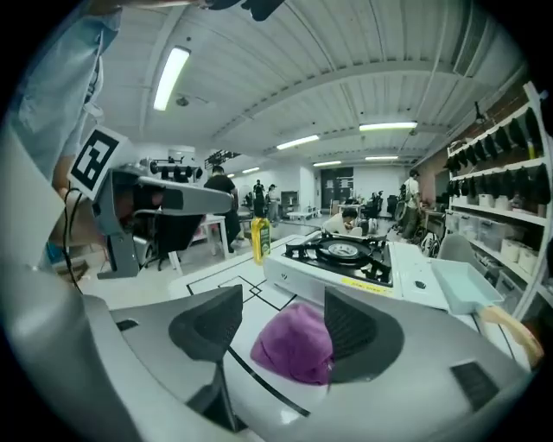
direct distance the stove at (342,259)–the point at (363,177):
5.98 m
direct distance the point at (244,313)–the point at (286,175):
5.34 m
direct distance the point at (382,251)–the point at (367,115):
3.58 m
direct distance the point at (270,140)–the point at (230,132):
1.50 m
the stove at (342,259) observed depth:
0.24 m
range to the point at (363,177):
4.76 m
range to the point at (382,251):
0.27 m
